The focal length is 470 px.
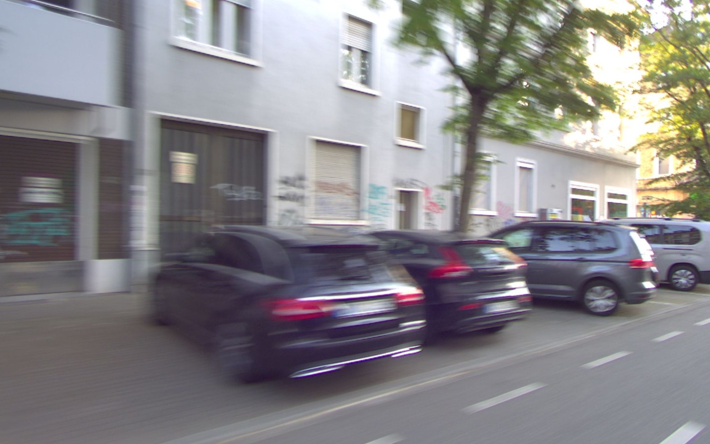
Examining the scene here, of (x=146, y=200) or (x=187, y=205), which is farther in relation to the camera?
(x=187, y=205)

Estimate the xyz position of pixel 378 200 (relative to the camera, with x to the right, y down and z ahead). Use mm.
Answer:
(676, -583, 13149)

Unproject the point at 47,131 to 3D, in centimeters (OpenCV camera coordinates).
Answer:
(-536, -152, 857)

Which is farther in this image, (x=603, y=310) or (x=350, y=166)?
(x=350, y=166)

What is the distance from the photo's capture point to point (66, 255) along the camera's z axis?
8.82 m

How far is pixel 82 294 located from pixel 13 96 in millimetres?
3399

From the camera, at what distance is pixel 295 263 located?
418cm

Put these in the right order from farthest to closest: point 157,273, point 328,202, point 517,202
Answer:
point 517,202, point 328,202, point 157,273

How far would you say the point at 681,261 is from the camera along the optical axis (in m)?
11.7

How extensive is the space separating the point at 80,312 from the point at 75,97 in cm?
322

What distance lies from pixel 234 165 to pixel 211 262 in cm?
578

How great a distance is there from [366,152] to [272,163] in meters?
2.83

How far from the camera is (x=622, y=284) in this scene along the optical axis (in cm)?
823

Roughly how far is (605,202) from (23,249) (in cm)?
2157

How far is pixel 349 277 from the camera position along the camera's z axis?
168 inches

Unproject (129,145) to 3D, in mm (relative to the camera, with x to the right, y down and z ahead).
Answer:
(-4319, -1409, 9345)

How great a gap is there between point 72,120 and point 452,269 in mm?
7349

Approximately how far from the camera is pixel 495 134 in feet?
28.6

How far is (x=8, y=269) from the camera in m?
8.36

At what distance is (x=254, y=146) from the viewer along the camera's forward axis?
12005 mm

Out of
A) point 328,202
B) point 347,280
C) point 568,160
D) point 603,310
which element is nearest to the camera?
point 347,280

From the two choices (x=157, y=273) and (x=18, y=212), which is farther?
(x=18, y=212)

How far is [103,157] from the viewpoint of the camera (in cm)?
910
